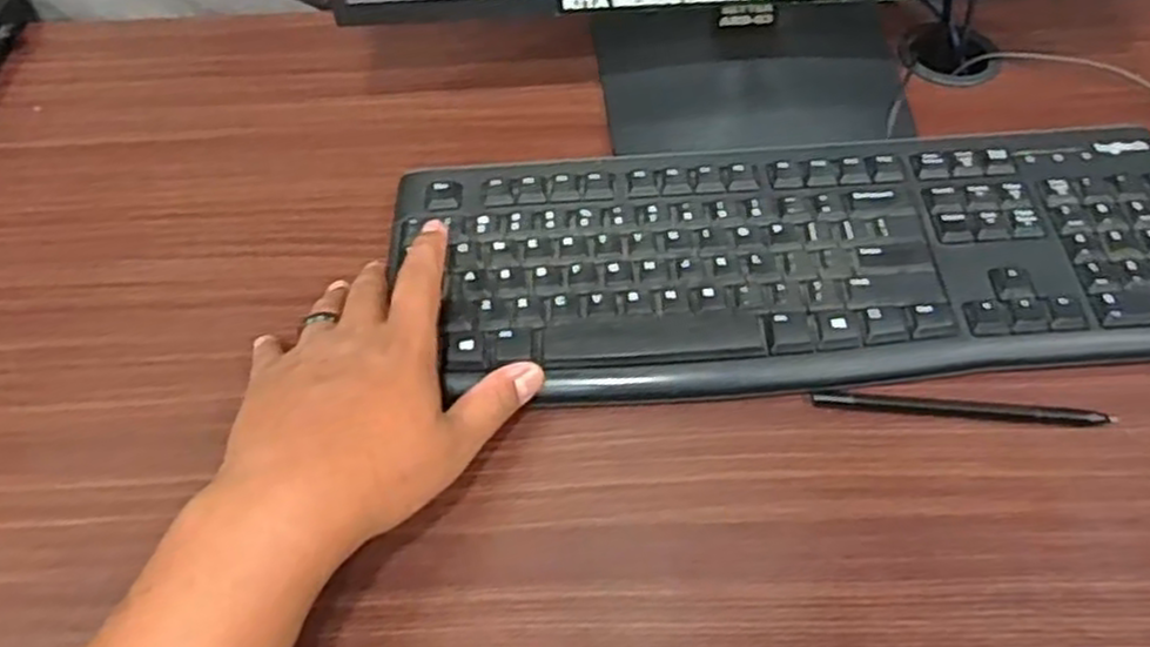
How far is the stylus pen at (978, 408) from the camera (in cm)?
41.5
